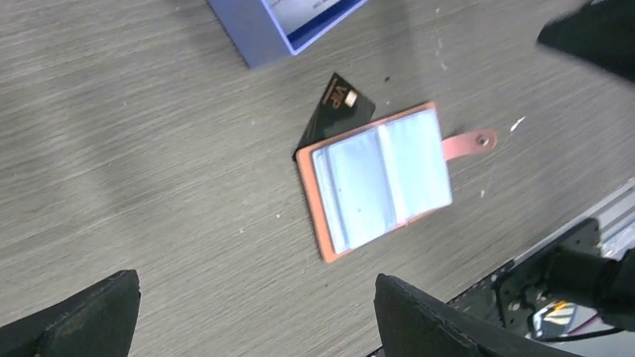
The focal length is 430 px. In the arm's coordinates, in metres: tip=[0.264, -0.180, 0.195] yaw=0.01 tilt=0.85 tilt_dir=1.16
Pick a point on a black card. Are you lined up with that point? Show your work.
Black card: pixel (345, 109)
Going straight down, the gripper lands at: (152, 222)
Gap right in the image ≈ 0.167 m
Gap up in the image ≈ 0.091 m
Image right, in the arm's axes = (cos(yaw), sin(yaw)) = (cos(0.01), sin(0.01)) = (1.000, 0.010)
Image up, in the arm's axes = (-sin(yaw), cos(yaw)) = (-0.010, 1.000)
Move = gap right × image right + gap up × image up = 0.167 × (1.000, 0.010) + 0.091 × (-0.010, 1.000) = (0.166, 0.093) m
Target = tip + move = (0.264, -0.180) + (0.166, 0.093) = (0.430, -0.087) m
Length of the move = √(0.166² + 0.093²) = 0.190 m
Lined up (within 0.02 m)? 0.190 ≥ 0.02, so no
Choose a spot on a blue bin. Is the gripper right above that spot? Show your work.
Blue bin: pixel (264, 43)
Going straight down, the gripper lands at: (152, 222)
Gap right in the image ≈ 0.067 m
Gap up in the image ≈ 0.121 m
Image right, in the arm's axes = (cos(yaw), sin(yaw)) = (cos(0.01), sin(0.01)) = (1.000, 0.010)
Image up, in the arm's axes = (-sin(yaw), cos(yaw)) = (-0.010, 1.000)
Move = gap right × image right + gap up × image up = 0.067 × (1.000, 0.010) + 0.121 × (-0.010, 1.000) = (0.066, 0.122) m
Target = tip + move = (0.264, -0.180) + (0.066, 0.122) = (0.330, -0.058) m
Length of the move = √(0.066² + 0.122²) = 0.139 m
Lined up (within 0.02 m)? 0.139 ≥ 0.02, so no
